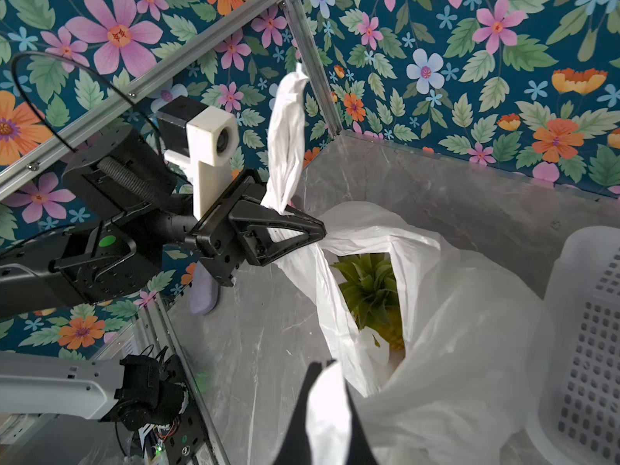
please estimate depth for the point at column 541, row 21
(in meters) 0.348m
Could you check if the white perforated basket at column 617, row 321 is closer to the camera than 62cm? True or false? true
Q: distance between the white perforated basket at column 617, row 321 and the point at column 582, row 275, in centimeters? 7.4cm
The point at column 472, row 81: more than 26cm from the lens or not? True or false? true
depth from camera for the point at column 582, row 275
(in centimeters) 33.5cm
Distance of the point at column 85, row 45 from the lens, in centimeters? 48.6cm
